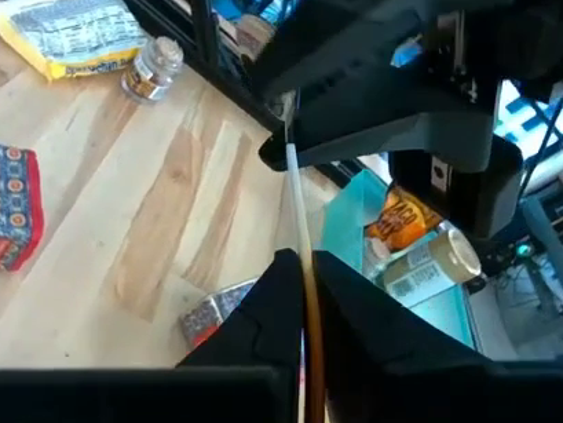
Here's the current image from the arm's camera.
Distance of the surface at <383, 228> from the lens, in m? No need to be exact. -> Roughly 0.57 metres
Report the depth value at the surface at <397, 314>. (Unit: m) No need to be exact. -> Roughly 0.08 metres
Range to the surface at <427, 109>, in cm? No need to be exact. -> Roughly 15 centimetres
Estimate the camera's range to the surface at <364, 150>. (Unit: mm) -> Roughly 148 millimetres
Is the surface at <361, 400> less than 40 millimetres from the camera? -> Nope
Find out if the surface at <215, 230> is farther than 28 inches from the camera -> Nope
